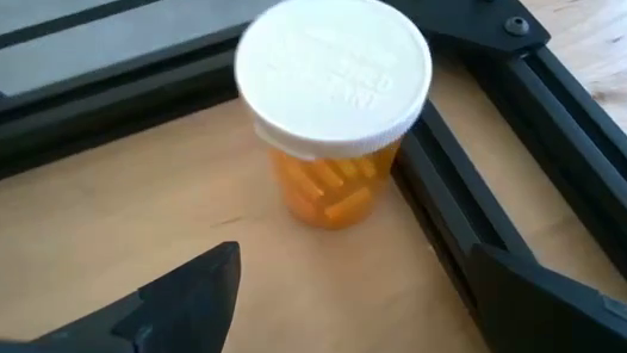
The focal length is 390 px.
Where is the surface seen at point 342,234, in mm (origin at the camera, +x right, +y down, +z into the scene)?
(11, 21, 139)

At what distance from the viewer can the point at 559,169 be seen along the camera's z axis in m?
0.140

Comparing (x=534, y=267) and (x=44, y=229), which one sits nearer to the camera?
(x=534, y=267)

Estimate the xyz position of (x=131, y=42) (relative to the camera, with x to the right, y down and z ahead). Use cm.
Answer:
(-56.6, -41.8, 121.3)

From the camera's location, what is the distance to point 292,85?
0.282ft

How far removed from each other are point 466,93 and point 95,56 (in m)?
1.302

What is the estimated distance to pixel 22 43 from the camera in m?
1.224

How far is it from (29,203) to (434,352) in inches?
6.20

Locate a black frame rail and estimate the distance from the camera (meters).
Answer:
(551, 155), 0.142 meters

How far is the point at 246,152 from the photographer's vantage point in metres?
0.156

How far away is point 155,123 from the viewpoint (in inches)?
6.33

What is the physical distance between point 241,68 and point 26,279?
11.4cm

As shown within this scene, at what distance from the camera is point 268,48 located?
9.1 cm

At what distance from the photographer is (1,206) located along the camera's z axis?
0.485ft

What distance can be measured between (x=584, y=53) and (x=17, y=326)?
9.96 inches

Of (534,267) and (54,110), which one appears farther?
(54,110)

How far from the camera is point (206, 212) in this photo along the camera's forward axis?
0.144 meters

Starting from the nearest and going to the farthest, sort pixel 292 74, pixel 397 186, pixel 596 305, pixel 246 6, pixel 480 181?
pixel 596 305 < pixel 292 74 < pixel 480 181 < pixel 397 186 < pixel 246 6
